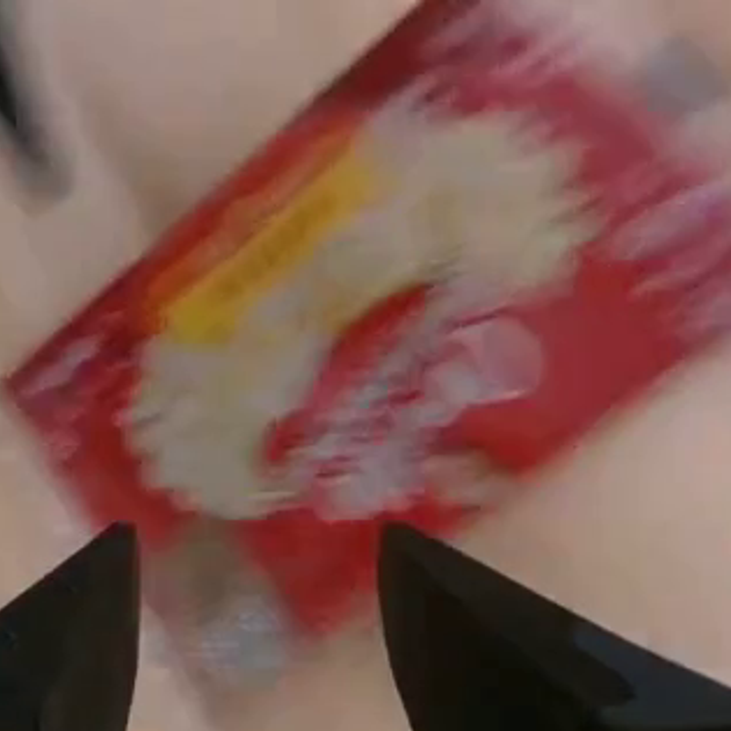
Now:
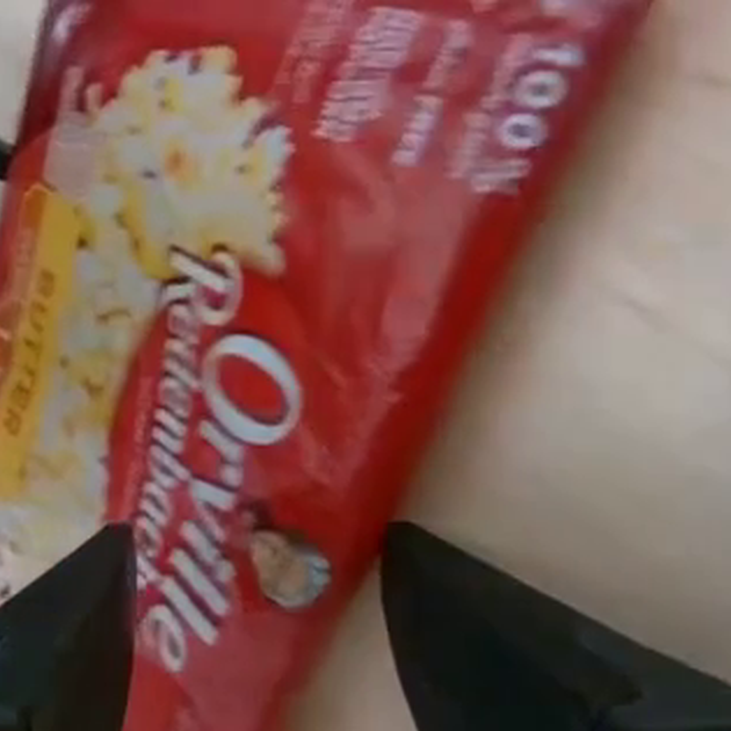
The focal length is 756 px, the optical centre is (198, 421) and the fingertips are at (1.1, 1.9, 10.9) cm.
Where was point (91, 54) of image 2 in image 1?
[460, 72]
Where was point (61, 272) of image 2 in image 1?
[343, 205]
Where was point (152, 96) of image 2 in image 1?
[495, 143]
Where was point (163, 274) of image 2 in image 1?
[435, 260]
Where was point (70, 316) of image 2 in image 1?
[335, 242]
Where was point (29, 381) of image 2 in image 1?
[265, 267]
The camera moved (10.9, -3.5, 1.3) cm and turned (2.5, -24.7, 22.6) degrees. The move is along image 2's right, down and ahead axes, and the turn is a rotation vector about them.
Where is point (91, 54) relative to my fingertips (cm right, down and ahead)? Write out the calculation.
Match in image 1: (460, 72)
Lens distortion: small
With the camera's turn undone = (460, 72) rotated by (-2.5, 24.7, -22.6) degrees = (688, -127)
Parallax in x = 688 - 91 = 597 px
Pixels from centre = 688 - 198 = 490 px
Depth = (focal length × move right - pixels from centre × move ahead) / parallax = (756 × 10.9 - 490 × 1.3) / 597 = (8240.4 - 637) / 597 = 7603.4 / 597 = 12.7 cm
Right of the camera = (x - centre x) × depth / focal length = (91 - 198) × 12.7 / 756 = -1.8 cm
Down from the camera = (y - centre y) × depth / focal length = (54 - 421) × 12.7 / 756 = -6.2 cm
Offset = (right, down, depth) - fingertips = (-1.8, -6.2, 12.7) - (1.1, 1.9, 10.9) = (-2.9, -8.1, 1.8) cm
Would closing now pinch that exact spot? no
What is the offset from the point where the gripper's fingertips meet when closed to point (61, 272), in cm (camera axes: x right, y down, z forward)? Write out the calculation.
Match in image 1: (343, 205)
Lens distortion: small
With the camera's turn undone = (343, 205) rotated by (-2.5, 24.7, -22.6) degrees = (609, 91)
Parallax in x = 609 - 61 = 548 px
Pixels from centre = 609 - 198 = 411 px
Depth = (focal length × move right - pixels from centre × move ahead) / parallax = (756 × 10.9 - 411 × 1.3) / 548 = (8240.4 - 534.3) / 548 = 7706.1 / 548 = 14.1 cm
Right of the camera = (x - centre x) × depth / focal length = (61 - 198) × 14.1 / 756 = -2.6 cm
Down from the camera = (y - centre y) × depth / focal length = (272 - 421) × 14.1 / 756 = -2.8 cm
Offset = (right, down, depth) - fingertips = (-2.6, -2.8, 14.1) - (1.1, 1.9, 10.9) = (-3.7, -4.7, 3.2) cm
Would closing now pinch that exact spot? no
